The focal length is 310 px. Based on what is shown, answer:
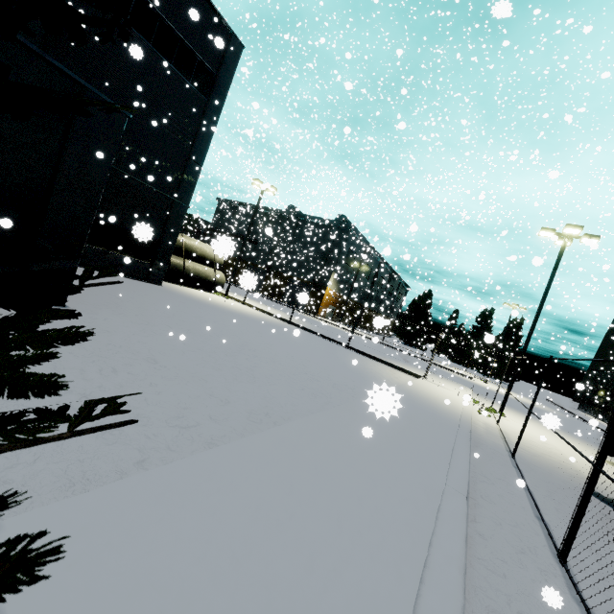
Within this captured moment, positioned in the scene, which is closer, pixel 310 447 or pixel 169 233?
pixel 310 447

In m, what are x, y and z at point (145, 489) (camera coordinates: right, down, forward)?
(-1.45, 1.64, 2.76)

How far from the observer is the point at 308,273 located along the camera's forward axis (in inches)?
2040

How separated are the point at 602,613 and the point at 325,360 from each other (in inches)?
411

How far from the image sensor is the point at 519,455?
367 inches

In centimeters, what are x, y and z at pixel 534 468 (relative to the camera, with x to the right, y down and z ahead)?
(629, 446, 847)

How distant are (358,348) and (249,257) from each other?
4116cm

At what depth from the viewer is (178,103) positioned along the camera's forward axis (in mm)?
16406

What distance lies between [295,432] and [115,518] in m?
2.95

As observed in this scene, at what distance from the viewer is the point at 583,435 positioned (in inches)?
843

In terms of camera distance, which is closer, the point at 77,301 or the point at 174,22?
the point at 77,301

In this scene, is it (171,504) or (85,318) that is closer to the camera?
(171,504)

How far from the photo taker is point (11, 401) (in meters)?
3.53

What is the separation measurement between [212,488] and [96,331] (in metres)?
5.44

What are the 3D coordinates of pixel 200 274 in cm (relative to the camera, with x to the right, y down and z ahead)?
(-832, -250, 2389)

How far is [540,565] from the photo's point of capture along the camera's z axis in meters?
4.05

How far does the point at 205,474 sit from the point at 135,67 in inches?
725

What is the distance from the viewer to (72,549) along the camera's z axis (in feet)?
6.72

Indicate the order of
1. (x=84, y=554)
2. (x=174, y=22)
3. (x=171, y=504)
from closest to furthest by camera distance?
1. (x=84, y=554)
2. (x=171, y=504)
3. (x=174, y=22)

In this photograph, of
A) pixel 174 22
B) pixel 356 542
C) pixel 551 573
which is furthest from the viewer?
pixel 174 22

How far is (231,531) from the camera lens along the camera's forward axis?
2.66 metres

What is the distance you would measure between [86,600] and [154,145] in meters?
18.8

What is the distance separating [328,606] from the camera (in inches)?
90.0
